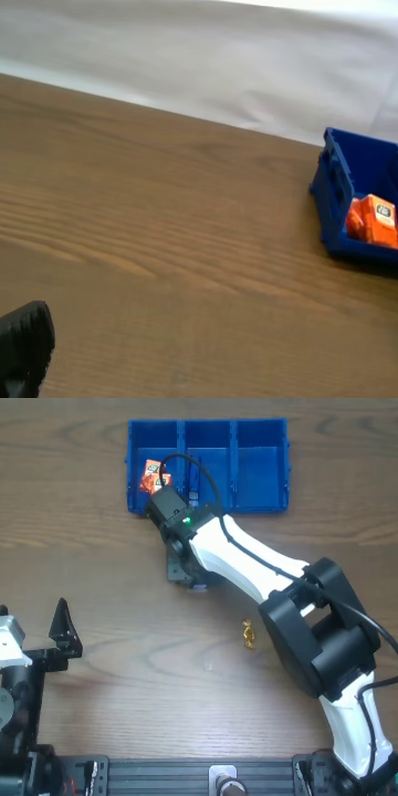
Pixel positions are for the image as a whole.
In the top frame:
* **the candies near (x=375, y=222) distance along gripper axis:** 0.266 m.
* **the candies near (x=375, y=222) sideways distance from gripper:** Right: 0.133 m.
